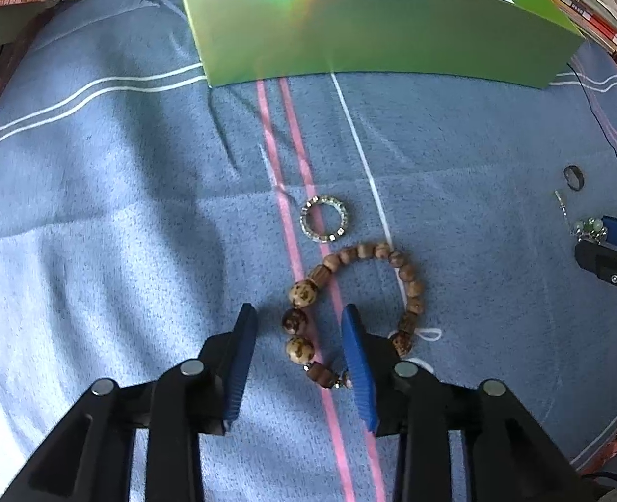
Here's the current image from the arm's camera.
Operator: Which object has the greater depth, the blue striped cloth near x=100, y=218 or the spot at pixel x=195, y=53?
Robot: The spot at pixel x=195, y=53
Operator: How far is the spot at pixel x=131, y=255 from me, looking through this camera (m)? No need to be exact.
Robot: 0.13 m
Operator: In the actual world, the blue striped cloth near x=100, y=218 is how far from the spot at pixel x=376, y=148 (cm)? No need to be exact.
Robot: 16 cm
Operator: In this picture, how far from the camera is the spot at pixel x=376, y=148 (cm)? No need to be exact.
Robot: 15 cm
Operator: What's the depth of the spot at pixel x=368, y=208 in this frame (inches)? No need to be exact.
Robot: 6 in
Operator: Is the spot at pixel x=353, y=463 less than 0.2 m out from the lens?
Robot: Yes
